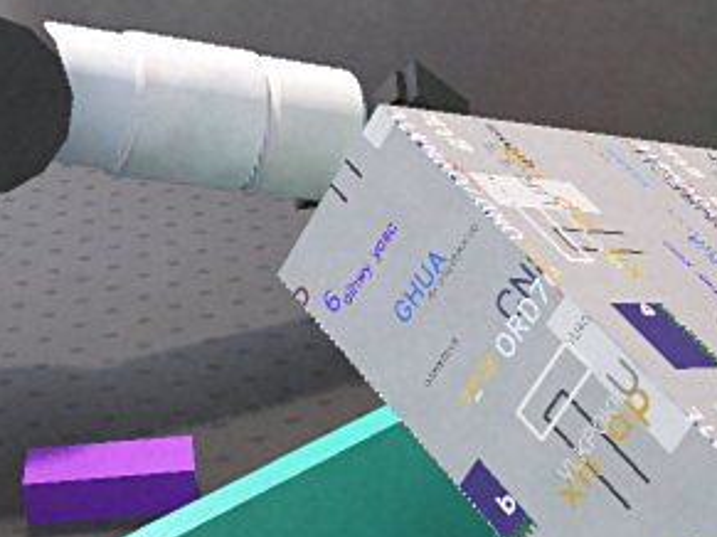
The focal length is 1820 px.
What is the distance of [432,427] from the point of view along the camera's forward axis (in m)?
0.470

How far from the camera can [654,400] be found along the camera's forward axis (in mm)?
425

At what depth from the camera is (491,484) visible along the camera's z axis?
45.7 cm

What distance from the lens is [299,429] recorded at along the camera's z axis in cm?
85.3

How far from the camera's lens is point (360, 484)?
26.61 inches

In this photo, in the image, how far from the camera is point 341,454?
26.12 inches
